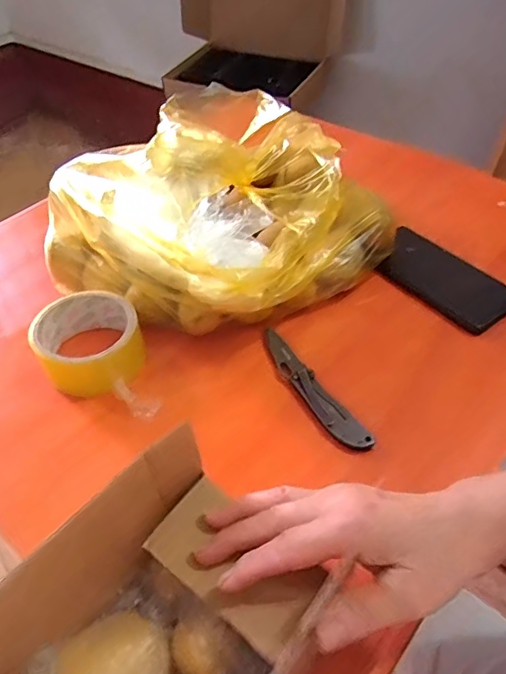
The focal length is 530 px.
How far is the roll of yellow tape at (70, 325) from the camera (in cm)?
49.8
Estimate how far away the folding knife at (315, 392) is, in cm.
46.5
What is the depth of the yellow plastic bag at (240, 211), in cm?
55.5
